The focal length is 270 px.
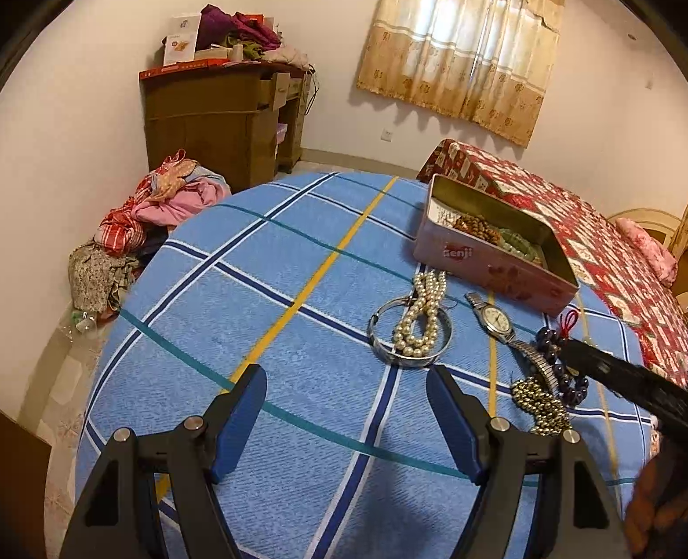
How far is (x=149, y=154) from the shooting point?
935 millimetres

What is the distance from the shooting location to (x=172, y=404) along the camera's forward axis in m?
0.11

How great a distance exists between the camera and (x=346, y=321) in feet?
0.61

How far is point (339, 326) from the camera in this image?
0.596ft

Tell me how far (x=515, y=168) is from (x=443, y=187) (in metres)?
1.06

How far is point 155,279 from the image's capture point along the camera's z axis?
0.17m

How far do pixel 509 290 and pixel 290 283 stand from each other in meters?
0.22

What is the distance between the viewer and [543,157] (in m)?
1.77

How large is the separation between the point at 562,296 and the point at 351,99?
6.838ft

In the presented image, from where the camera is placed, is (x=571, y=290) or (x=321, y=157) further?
(x=321, y=157)

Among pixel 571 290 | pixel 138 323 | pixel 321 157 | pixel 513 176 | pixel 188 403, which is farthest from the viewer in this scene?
pixel 321 157

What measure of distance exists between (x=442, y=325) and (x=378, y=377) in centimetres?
7.7

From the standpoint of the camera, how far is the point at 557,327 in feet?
0.75

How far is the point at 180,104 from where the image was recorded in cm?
79.8

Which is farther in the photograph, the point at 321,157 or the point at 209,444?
the point at 321,157

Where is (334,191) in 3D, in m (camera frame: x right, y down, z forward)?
(-0.012, -0.110, 0.327)

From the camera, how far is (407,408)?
14.5cm

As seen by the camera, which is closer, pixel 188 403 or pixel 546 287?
pixel 188 403

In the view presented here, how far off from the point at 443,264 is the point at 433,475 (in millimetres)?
194

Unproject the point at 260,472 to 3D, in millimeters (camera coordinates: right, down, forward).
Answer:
(-40, 90, 99)

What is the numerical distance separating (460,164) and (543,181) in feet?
2.07

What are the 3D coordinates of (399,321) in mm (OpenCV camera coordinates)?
(42, 31, 199)

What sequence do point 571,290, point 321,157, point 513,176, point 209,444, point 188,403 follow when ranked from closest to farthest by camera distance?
point 209,444 → point 188,403 → point 571,290 → point 513,176 → point 321,157
